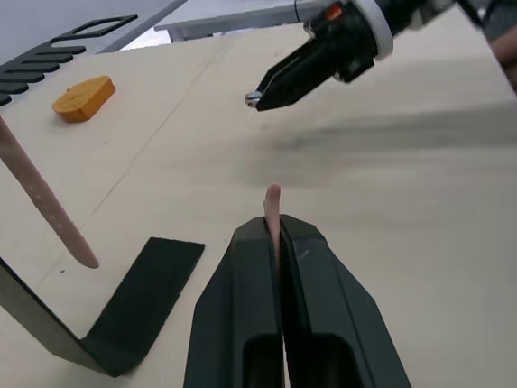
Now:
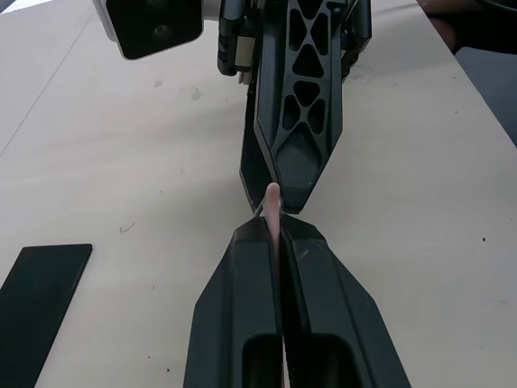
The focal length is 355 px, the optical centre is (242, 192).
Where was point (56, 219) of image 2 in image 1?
[175, 221]
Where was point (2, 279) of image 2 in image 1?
[131, 258]
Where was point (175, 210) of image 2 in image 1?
hidden
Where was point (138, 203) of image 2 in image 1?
[244, 219]
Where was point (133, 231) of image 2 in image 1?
hidden
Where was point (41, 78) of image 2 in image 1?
[167, 106]
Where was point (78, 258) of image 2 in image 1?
[193, 253]
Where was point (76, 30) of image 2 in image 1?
[197, 70]
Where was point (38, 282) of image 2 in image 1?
[160, 266]
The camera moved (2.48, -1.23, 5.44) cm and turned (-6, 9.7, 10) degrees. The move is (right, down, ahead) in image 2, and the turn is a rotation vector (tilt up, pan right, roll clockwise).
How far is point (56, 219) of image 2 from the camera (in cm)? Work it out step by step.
Same point in image 1: (175, 221)
Lens distortion: small
Without the rotation = (175, 221) rotated by (6, -9.7, -10) degrees = (114, 201)
Shift in x = 114 - 56 = 58 px
Pixels from centre = 114 - 242 = -128 px
Depth = (focal length · move right - pixels from centre · move ahead) / shift = (355 · 2.48 - (-128) · 5.44) / 58 = (880.4 - (-696.32)) / 58 = 1576.72 / 58 = 27.2 cm
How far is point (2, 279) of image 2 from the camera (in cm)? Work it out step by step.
Same point in image 1: (131, 258)
Lens distortion: small
Without the rotation = (131, 258) rotated by (6, -9.7, -10) degrees = (75, 248)
Shift in x = 75 - 2 = 73 px
Pixels from centre = 75 - 242 = -167 px
Depth = (focal length · move right - pixels from centre · move ahead) / shift = (355 · 2.48 - (-167) · 5.44) / 73 = (880.4 - (-908.48)) / 73 = 1788.88 / 73 = 24.5 cm
